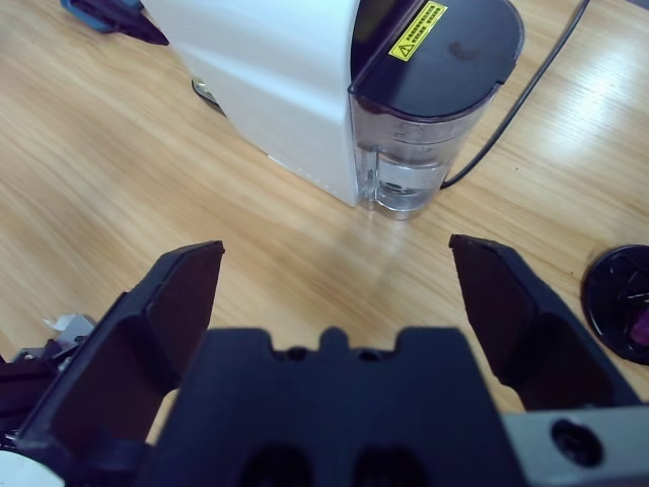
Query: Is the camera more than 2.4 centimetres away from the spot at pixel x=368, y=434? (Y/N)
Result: Y
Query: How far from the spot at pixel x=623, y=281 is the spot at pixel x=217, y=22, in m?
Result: Approximately 0.396 metres
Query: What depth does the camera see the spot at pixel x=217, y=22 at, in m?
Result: Approximately 0.191 metres
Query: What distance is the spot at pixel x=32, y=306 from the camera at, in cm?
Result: Approximately 35.7 centimetres
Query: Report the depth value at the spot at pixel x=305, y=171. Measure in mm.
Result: Approximately 328 millimetres
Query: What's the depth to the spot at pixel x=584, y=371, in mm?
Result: Approximately 64 millimetres
